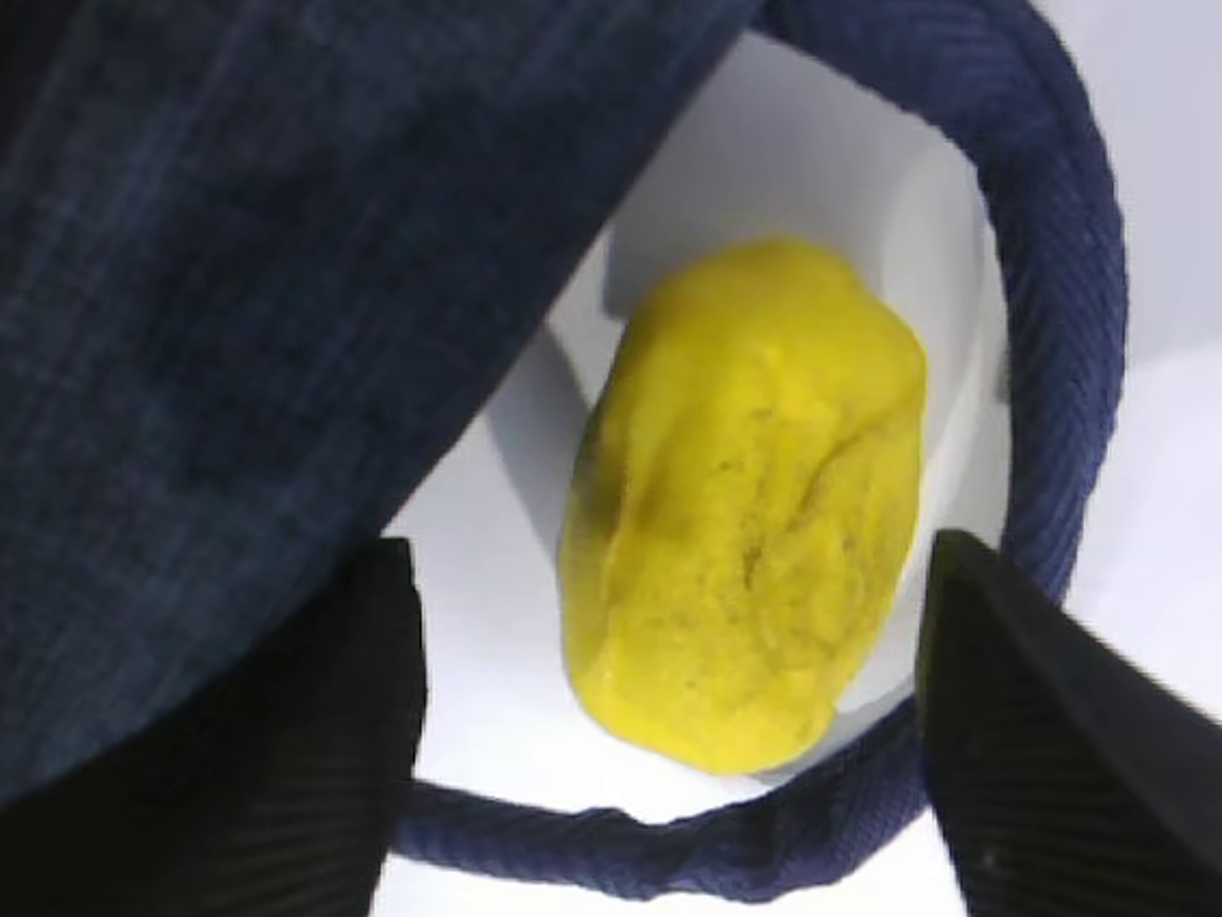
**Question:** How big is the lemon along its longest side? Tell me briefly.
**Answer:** At its longest, the lemon measures roughly 65 mm.

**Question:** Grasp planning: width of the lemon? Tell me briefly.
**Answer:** The lemon is roughly 43 mm across.

